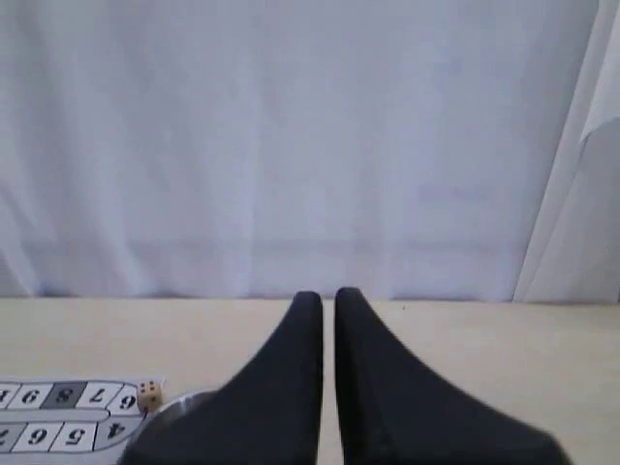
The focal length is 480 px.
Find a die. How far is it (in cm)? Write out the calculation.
Pixel: (149, 391)
Endpoints: (137, 396), (162, 396)
Apparent size = 162 - 137 = 25 px
Actual size ≈ 3.2 cm
Distance from the camera = focal length × actual size / apparent size = 480 × 3.2 / 25 = 61.4 cm
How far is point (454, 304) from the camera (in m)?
0.862
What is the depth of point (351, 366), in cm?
8.4
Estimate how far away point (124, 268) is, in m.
0.868
